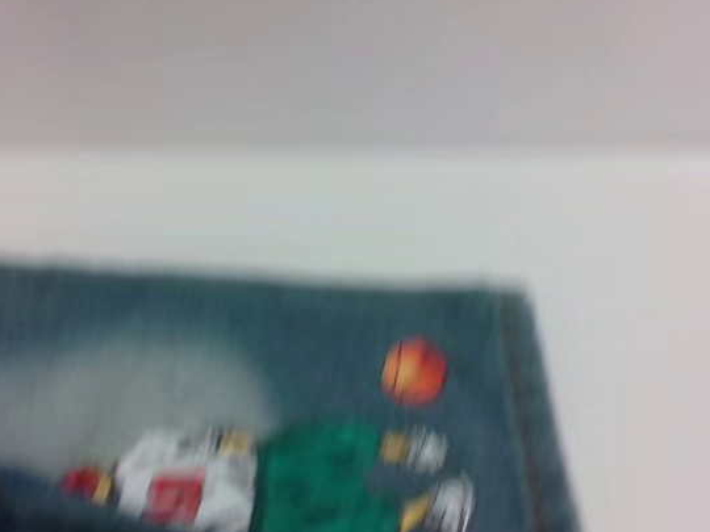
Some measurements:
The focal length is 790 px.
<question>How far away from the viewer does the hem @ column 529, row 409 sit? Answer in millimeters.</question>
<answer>about 340 mm</answer>
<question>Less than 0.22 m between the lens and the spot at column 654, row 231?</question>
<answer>no</answer>
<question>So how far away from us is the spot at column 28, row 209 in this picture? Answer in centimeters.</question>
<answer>about 44.7 cm</answer>
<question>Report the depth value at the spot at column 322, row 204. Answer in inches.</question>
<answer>about 17.5 in</answer>
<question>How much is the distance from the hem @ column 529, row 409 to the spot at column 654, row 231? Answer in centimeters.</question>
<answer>about 14.4 cm</answer>
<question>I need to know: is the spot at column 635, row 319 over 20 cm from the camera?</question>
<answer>yes</answer>
